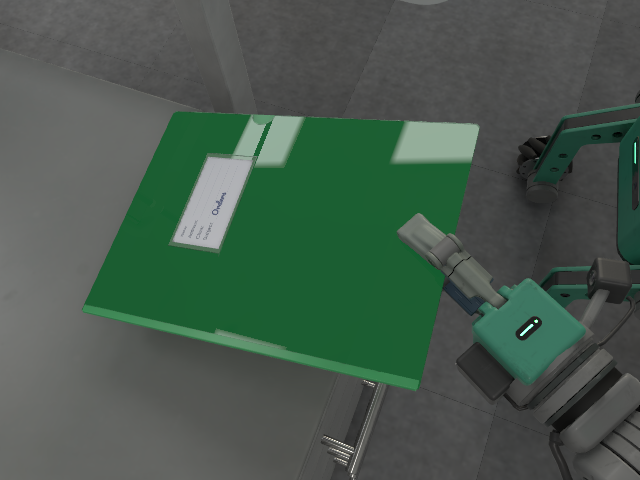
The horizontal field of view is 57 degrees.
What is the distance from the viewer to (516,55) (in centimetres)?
141.1

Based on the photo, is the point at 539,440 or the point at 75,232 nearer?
the point at 75,232

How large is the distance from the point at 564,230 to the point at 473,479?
1.749 ft

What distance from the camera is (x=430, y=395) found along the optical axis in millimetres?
1110

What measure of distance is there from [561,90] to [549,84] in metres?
0.030

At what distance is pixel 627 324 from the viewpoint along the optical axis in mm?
1142

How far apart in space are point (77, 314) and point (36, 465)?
139 millimetres

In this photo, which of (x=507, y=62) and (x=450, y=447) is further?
(x=507, y=62)

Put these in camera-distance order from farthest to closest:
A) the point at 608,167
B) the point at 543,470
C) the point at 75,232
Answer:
the point at 608,167
the point at 543,470
the point at 75,232

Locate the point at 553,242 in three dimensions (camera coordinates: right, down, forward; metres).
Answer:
(0.480, 0.005, 1.218)

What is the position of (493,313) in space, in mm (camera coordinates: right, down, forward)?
(113, 48, 385)

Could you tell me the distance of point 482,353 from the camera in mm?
397

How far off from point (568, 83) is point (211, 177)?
110.7 cm

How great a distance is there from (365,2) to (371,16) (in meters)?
0.049

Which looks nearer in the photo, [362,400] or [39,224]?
[39,224]

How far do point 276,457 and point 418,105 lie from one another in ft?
3.365

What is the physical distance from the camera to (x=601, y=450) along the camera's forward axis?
0.358m

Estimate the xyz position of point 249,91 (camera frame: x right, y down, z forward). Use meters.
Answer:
(-0.134, -0.281, 1.121)

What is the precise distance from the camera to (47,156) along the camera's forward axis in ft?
2.143

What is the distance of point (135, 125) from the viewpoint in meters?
0.663

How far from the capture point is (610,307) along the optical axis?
1157mm

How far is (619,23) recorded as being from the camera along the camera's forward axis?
1.432m

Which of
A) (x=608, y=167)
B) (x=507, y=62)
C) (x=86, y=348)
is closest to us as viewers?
(x=86, y=348)
